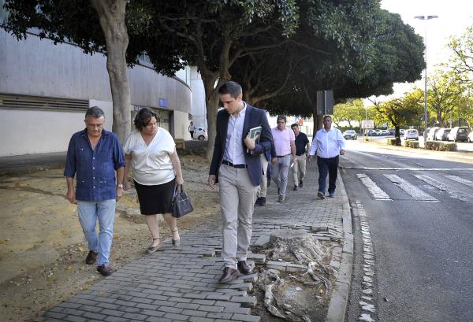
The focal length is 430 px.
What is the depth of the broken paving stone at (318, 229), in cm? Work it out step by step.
Opposite edges: (310, 229), (328, 229)
Physical size: about 26.1 cm
Size in the image = 328 - 310 = 18 px
Distance from the camera = focal length * physical size / size in the image = 430 * 26.1 / 18 = 623.5 cm
